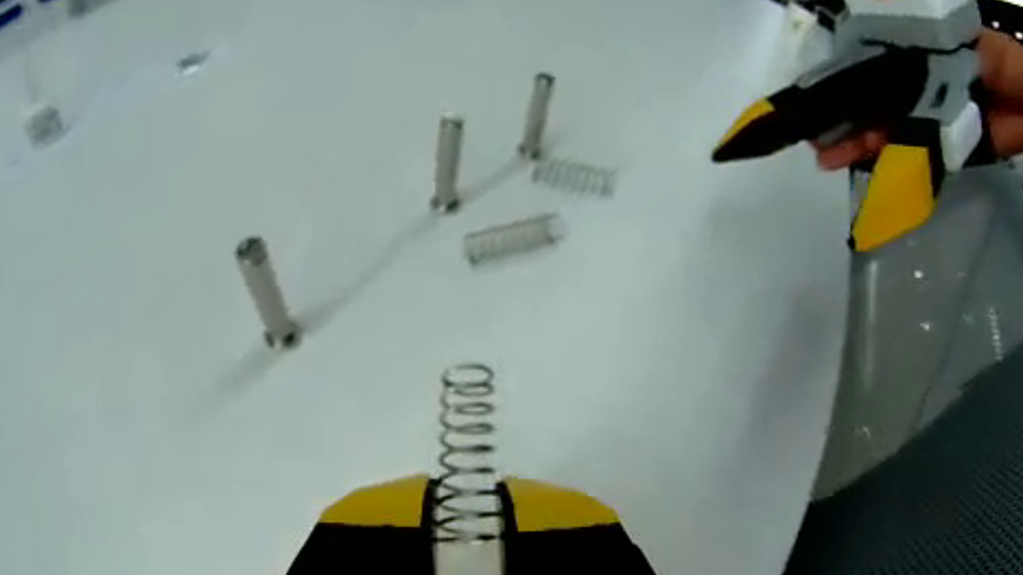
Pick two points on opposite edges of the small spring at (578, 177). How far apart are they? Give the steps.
Real size ≈ 5.1 cm
Edge pixels: (534, 167), (613, 186)
Size in pixels = √((613 − 534)² + (186 − 167)²) = 81 px
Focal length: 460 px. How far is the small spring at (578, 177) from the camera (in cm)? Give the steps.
Depth = focal length × real size / size in pixels = 460 × 5.1 / 81 = 29.0 cm
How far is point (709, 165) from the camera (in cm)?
31.9
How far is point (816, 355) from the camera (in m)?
0.205
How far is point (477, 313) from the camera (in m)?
0.215
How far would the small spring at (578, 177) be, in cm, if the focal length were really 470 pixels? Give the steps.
Depth = focal length × real size / size in pixels = 470 × 5.1 / 81 = 29.6 cm
